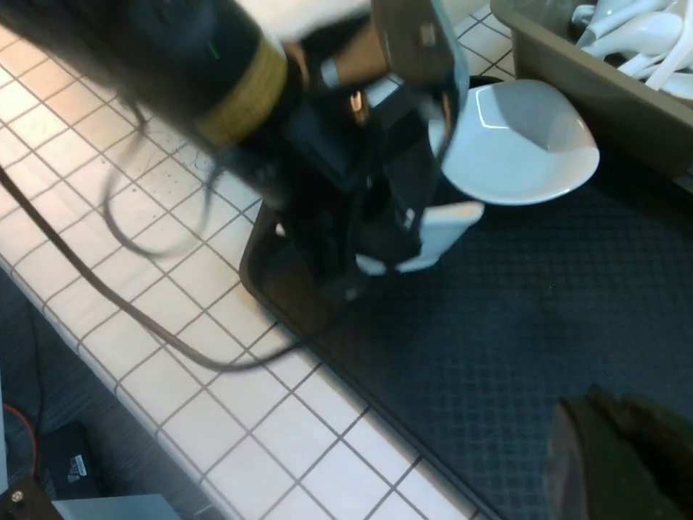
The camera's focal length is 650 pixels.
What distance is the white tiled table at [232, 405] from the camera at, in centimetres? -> 46.4 cm
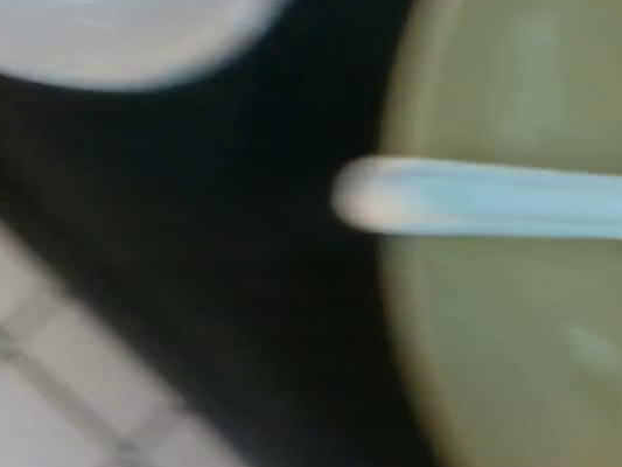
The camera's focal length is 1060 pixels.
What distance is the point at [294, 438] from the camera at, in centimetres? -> 30.4 cm
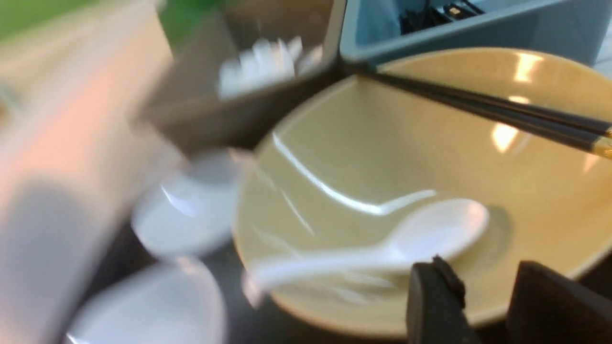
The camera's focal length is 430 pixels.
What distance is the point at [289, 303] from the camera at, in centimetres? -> 22.0 cm
